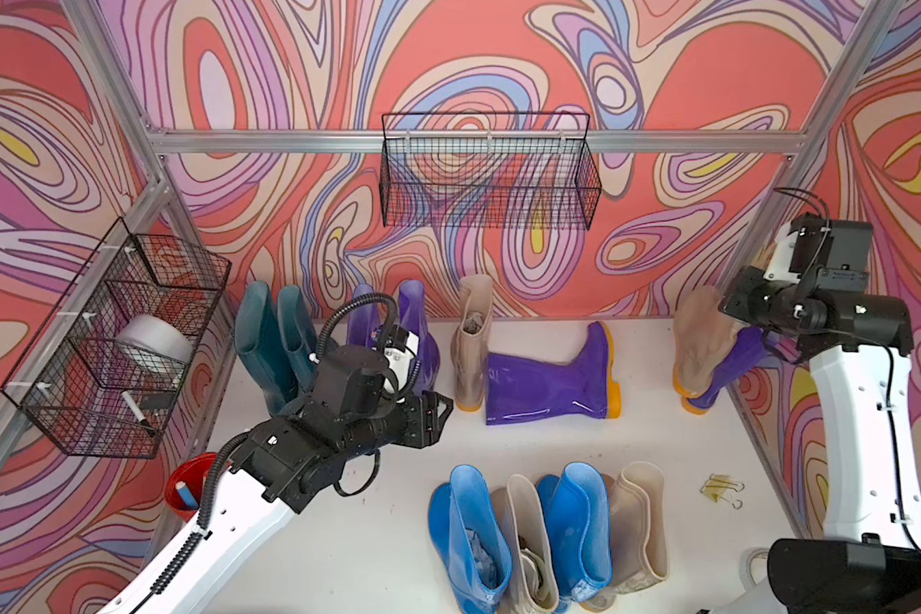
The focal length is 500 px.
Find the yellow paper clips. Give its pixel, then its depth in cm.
(718, 487), 93.1 cm
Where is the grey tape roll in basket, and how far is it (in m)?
(156, 334), 0.749 m
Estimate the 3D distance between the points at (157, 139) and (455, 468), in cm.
78.2
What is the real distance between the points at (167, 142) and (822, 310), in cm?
101.8
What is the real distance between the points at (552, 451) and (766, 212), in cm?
65.2
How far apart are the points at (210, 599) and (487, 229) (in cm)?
89.3
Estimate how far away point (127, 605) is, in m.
0.399
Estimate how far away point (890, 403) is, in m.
0.446
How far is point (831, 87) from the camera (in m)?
0.840
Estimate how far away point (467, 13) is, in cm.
79.1
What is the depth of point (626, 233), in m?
1.087
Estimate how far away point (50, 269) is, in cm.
70.1
